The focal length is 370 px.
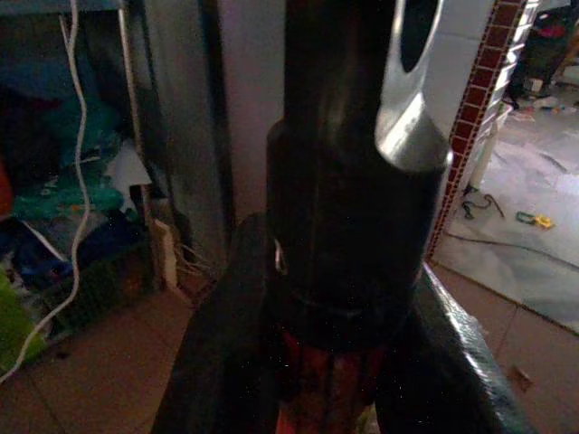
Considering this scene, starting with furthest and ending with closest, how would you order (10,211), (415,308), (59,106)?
(59,106) → (10,211) → (415,308)

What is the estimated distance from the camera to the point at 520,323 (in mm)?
1094

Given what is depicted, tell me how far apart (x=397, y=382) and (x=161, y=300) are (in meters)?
1.128

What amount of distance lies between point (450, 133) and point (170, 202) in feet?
2.738

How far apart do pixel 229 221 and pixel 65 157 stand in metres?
0.380

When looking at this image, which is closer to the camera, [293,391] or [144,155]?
[293,391]

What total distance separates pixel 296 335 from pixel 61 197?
0.822 meters

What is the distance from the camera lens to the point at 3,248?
0.767 metres

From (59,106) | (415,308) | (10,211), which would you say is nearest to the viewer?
(415,308)

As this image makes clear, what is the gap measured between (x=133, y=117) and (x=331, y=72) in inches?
35.20

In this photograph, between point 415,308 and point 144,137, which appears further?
point 144,137

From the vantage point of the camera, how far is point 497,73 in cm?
92.6

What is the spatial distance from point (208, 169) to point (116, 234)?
0.289 metres

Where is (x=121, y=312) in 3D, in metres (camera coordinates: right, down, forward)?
(-0.491, 0.278, 1.050)

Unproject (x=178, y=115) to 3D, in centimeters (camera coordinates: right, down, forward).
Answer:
(-25.9, -22.7, 83.3)

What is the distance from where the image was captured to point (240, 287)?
66 millimetres

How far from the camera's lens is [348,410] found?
70 mm

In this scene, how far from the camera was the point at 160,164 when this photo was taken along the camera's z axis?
98.4cm

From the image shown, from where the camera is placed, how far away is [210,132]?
78.6 centimetres

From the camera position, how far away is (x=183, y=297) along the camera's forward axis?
1085mm

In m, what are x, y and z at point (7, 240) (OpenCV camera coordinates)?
(-0.602, 0.054, 0.774)

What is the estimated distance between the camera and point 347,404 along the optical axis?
69 mm

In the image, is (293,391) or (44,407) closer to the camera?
(293,391)
